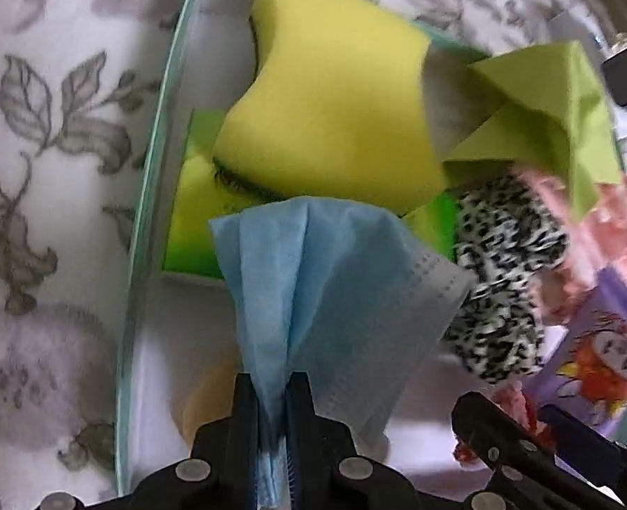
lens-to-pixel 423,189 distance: 5.6in
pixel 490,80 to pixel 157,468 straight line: 9.5in
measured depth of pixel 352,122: 5.4in
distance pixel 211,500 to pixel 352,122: 4.6in
